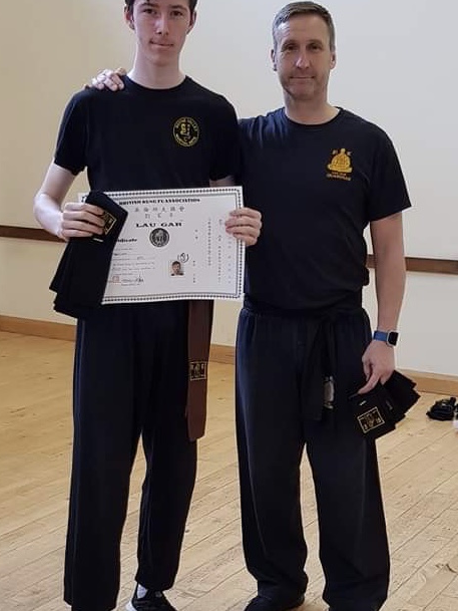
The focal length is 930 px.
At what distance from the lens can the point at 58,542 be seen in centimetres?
295

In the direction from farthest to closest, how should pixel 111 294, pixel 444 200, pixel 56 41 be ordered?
pixel 56 41 → pixel 444 200 → pixel 111 294

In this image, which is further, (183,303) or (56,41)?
(56,41)

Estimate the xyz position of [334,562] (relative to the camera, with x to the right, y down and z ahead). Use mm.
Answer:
(268, 654, 2378)

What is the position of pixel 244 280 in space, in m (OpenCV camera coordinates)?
(0.04, -0.06, 2.22)

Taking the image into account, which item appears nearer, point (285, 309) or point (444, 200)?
point (285, 309)

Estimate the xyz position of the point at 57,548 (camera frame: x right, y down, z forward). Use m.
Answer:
(-0.54, 0.76, 2.90)

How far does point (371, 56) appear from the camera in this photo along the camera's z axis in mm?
4785

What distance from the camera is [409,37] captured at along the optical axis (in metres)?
4.67

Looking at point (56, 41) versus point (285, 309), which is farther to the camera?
point (56, 41)

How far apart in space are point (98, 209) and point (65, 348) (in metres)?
3.86

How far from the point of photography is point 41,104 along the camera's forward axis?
5933mm

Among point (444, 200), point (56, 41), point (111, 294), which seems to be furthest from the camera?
point (56, 41)

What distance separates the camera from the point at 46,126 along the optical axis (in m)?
5.94

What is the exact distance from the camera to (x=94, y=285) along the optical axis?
2.06 m

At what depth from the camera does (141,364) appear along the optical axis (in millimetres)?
2138

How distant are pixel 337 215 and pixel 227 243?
0.89ft

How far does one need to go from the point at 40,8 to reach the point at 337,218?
166 inches

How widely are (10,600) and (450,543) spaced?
1376 millimetres

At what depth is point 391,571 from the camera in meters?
2.78

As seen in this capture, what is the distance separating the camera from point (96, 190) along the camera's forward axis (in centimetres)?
209

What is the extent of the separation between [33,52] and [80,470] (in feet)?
14.2

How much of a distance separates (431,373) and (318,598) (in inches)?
97.2
